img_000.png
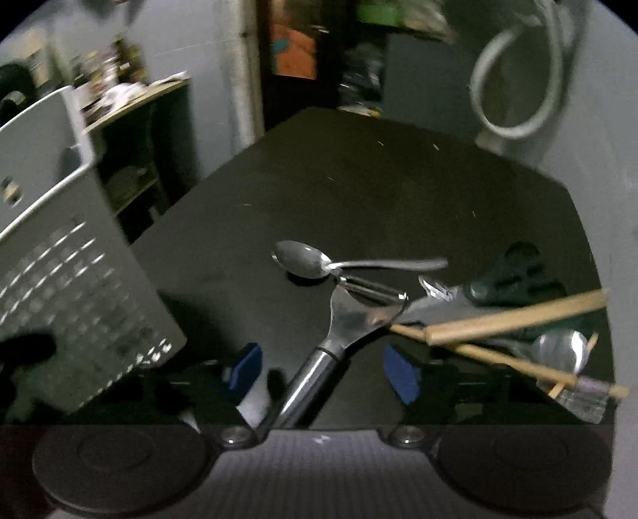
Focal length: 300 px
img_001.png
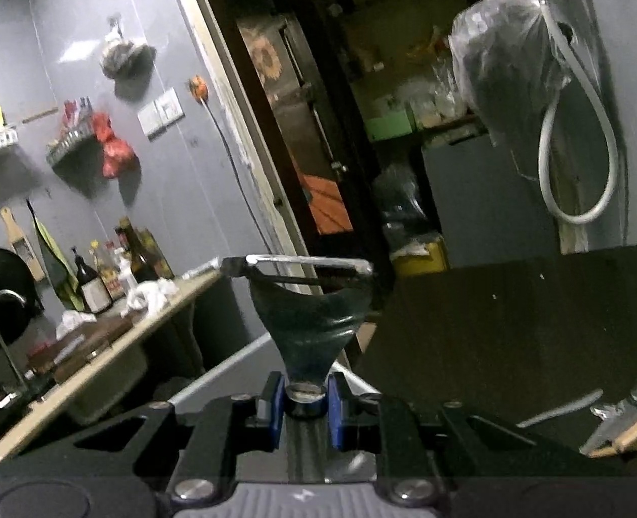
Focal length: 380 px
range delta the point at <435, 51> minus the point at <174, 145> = 65.3cm.
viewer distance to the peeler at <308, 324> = 11.7cm.
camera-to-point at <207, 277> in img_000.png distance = 24.9cm.
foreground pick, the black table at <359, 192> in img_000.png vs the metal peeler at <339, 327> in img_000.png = The metal peeler.
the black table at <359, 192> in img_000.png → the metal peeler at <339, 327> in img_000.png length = 17.8cm.
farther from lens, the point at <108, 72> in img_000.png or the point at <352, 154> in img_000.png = The point at <108, 72> in img_000.png.
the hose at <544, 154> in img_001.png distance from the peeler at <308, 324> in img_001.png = 63.9cm.
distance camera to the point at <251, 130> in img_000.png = 90.4cm.
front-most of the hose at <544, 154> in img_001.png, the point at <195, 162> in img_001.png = The hose at <544, 154> in img_001.png.
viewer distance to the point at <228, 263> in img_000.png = 25.9cm.
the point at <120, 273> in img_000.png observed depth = 12.8cm.
